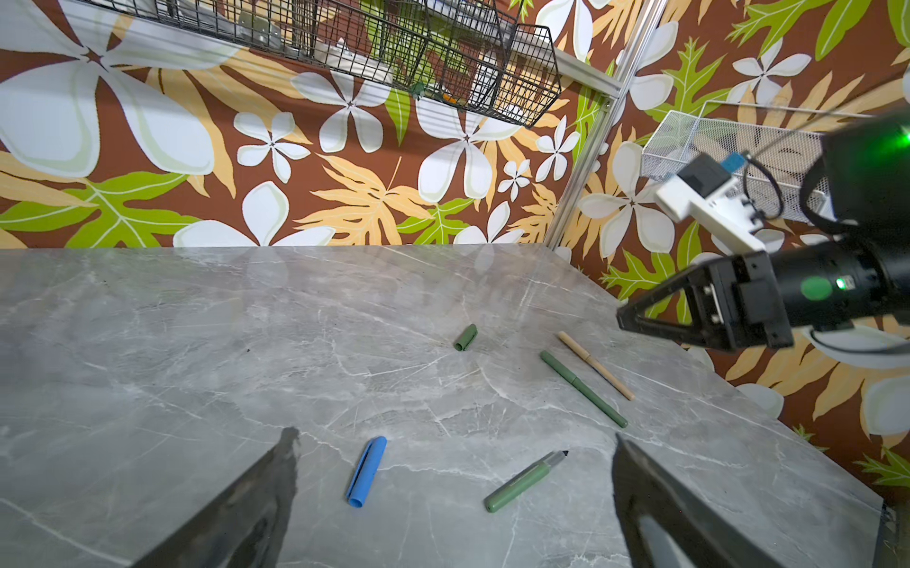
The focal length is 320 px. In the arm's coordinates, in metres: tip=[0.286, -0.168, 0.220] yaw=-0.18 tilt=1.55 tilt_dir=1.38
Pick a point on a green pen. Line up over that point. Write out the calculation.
Green pen: at (535, 472)
Where the gripper would land: below the picture
Error right in the picture ≈ 0.143 m
Error up in the picture ≈ 0.140 m
Picture right, in the arm's axes = (cos(yaw), sin(yaw)) = (cos(-0.18), sin(-0.18)) = (0.984, -0.179)
Picture up, in the arm's axes = (-sin(yaw), cos(yaw)) = (0.179, 0.984)
Move = error right × picture right + error up × picture up = 0.143 × (0.984, -0.179) + 0.140 × (0.179, 0.984) = (0.166, 0.112) m
Target = tip + move = (0.286, -0.168) + (0.166, 0.112) = (0.452, -0.056) m
Distance to move = √(0.166² + 0.112²) = 0.200 m
Lined up already (within 0.02 m)? 0.200 ≥ 0.02, so no
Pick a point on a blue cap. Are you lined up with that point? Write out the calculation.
Blue cap: at (358, 490)
Where the gripper would land: below the picture
Error right in the picture ≈ -0.025 m
Error up in the picture ≈ 0.100 m
Picture right, in the arm's axes = (cos(yaw), sin(yaw)) = (cos(-0.18), sin(-0.18)) = (0.984, -0.179)
Picture up, in the arm's axes = (-sin(yaw), cos(yaw)) = (0.179, 0.984)
Move = error right × picture right + error up × picture up = -0.025 × (0.984, -0.179) + 0.100 × (0.179, 0.984) = (-0.007, 0.103) m
Target = tip + move = (0.286, -0.168) + (-0.007, 0.103) = (0.279, -0.065) m
Distance to move = √((-0.007)² + 0.103²) = 0.103 m
Lined up (within 0.02 m)? 0.103 ≥ 0.02, so no
